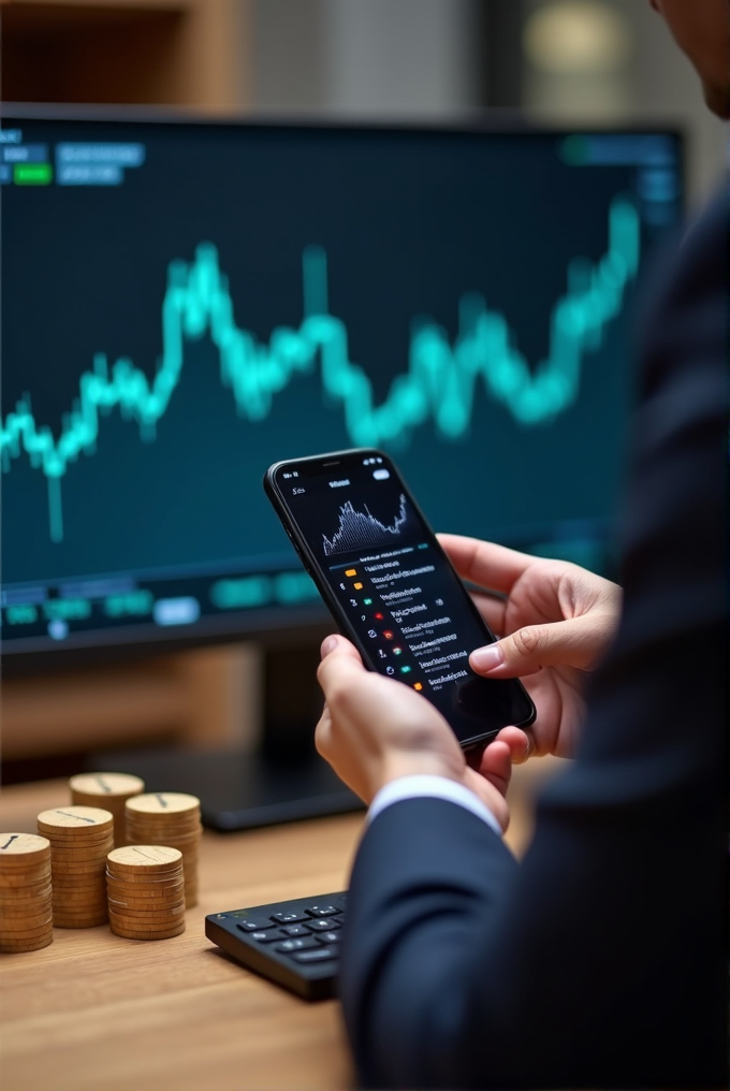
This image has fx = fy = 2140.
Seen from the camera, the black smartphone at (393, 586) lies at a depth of 44 in.
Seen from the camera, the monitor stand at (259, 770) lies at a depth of 54 in.
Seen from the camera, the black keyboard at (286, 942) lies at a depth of 41 in.
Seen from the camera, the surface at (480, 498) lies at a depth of 56 in.
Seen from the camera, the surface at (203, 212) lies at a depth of 51 in.
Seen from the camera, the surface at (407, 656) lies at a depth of 43 in.
